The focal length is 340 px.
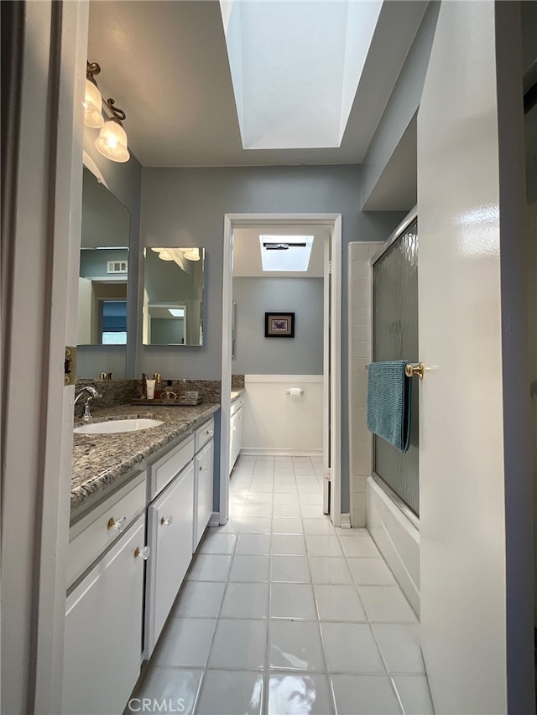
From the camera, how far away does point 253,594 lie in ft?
4.98

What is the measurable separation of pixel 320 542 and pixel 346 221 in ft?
6.72

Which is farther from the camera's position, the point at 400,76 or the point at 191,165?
the point at 191,165

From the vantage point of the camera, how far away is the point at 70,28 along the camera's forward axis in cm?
44

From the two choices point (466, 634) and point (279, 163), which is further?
point (279, 163)

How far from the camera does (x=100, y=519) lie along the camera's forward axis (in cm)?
73

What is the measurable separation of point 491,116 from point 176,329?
1.96m

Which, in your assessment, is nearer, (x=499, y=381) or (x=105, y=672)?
(x=499, y=381)

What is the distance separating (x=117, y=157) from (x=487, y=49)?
151cm

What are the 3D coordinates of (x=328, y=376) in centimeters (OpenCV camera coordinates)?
(44, 14, 251)

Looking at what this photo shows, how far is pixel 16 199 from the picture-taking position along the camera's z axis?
351mm

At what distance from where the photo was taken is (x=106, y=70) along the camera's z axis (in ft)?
5.05

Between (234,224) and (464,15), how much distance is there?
1.73 metres

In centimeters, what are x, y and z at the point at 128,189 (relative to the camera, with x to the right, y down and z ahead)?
(-87, -105, 213)

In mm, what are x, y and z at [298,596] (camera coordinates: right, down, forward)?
(133, 1066, 1516)

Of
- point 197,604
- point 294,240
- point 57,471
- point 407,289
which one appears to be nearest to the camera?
point 57,471

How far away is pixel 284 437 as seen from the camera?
422 centimetres

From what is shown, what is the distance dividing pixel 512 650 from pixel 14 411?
84 cm

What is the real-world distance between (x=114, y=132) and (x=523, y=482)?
6.39ft

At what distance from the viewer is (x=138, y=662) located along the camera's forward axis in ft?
3.23

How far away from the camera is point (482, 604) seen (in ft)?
2.23

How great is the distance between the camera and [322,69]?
1.95 meters

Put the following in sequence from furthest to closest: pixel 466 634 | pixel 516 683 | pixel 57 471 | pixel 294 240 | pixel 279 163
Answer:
pixel 294 240, pixel 279 163, pixel 466 634, pixel 516 683, pixel 57 471
